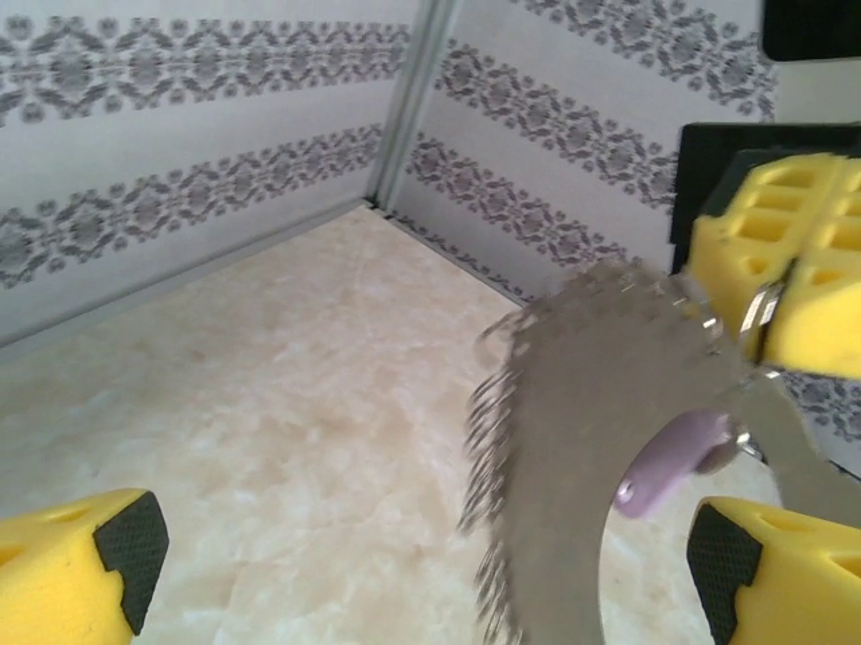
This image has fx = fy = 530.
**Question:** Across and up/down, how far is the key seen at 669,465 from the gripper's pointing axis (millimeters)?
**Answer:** right: 66 mm / down: 25 mm

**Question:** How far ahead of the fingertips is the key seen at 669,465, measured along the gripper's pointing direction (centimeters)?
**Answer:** 4.3 cm

